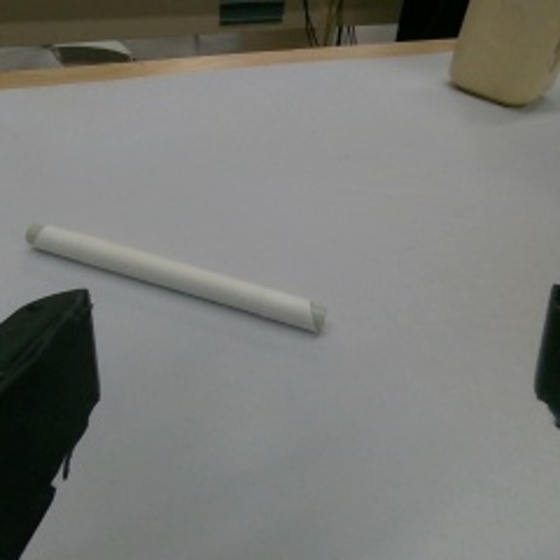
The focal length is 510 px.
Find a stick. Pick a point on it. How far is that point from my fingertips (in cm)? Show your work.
Where the fingertips would meet: at (307, 309), depth ≈ 11.2 cm
Stick: at (176, 278), depth ≈ 22.8 cm
Forward = object depth − fingertip depth = 22.8 − 11.2 = 11.6 cm
Right of the fingertips ≈ -4.8 cm
Down from the fingertips ≈ -0.7 cm
Total distance = √(forward² + right² + down²) = √(11.6² + (-4.8)² + (-0.7)²) = 12.6 cm
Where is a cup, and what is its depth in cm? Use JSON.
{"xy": [514, 45], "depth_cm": 41.0}
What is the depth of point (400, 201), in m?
0.31
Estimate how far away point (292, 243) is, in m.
0.27
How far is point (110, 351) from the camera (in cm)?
20.2
